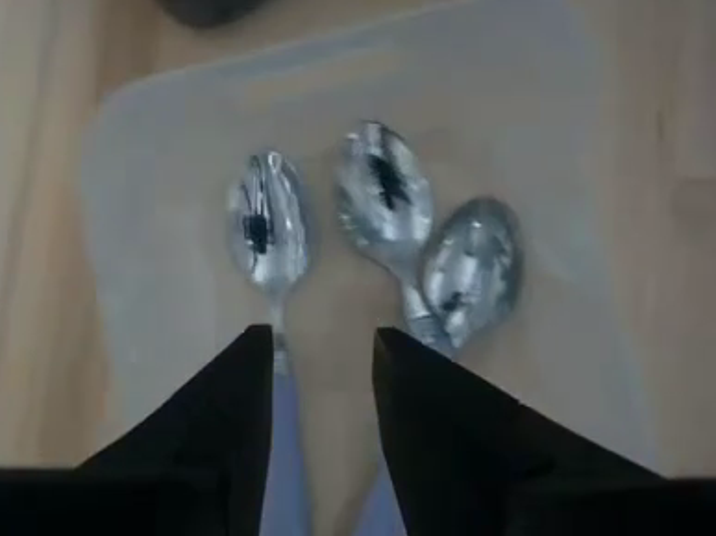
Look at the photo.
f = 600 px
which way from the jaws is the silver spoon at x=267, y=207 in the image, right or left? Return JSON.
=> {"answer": "left"}
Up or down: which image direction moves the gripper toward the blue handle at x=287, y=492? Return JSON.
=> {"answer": "down"}
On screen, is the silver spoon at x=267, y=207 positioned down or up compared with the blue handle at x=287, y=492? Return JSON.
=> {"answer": "up"}
